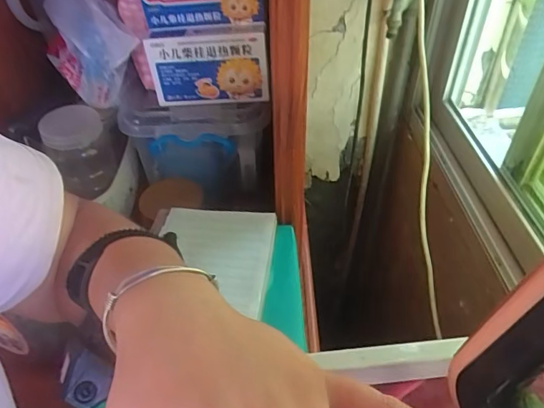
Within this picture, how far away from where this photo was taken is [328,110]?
89.2 cm

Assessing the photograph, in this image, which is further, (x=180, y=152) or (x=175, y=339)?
(x=180, y=152)

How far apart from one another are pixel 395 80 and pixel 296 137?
1.524 ft

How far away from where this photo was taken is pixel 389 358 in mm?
212

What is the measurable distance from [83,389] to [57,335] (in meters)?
0.28

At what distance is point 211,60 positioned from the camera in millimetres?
549

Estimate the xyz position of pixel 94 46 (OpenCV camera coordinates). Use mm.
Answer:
(-213, -189, 551)

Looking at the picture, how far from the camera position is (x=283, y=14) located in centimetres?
41.2

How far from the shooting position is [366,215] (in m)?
1.03

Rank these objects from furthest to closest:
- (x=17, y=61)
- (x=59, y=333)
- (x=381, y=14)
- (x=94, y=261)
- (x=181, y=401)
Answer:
1. (x=381, y=14)
2. (x=17, y=61)
3. (x=59, y=333)
4. (x=94, y=261)
5. (x=181, y=401)

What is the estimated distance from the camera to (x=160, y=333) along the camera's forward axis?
0.616 feet

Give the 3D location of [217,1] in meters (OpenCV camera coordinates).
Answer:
(-0.064, -0.236, 0.536)

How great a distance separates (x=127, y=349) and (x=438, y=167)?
26.99 inches

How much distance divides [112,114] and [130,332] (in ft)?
1.57

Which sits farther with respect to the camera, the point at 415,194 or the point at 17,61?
the point at 415,194

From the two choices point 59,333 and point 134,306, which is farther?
point 59,333

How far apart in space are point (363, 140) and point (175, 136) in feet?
1.58

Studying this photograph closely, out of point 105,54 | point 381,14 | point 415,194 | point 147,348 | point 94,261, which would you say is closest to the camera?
point 147,348

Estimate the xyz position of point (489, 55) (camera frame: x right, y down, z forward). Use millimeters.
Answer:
(382, -260, 805)

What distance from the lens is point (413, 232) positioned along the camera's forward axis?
95.2 centimetres

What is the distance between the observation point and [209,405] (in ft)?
0.52

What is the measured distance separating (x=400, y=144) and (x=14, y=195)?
2.457 ft

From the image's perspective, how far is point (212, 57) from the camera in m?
0.55
